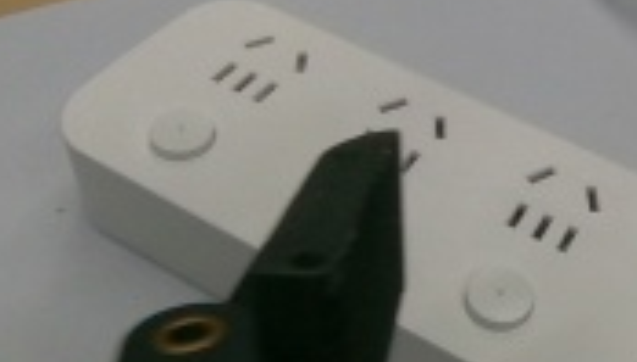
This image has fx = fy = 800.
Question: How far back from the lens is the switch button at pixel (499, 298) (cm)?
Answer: Around 16.3 cm.

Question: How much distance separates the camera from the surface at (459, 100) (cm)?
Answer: Around 20.2 cm.

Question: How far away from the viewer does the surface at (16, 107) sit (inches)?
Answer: Around 9.8 in.

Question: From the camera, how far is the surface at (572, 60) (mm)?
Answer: Around 257 mm.

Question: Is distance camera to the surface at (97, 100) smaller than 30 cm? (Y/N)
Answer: Y.

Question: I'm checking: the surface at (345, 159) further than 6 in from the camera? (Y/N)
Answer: N.

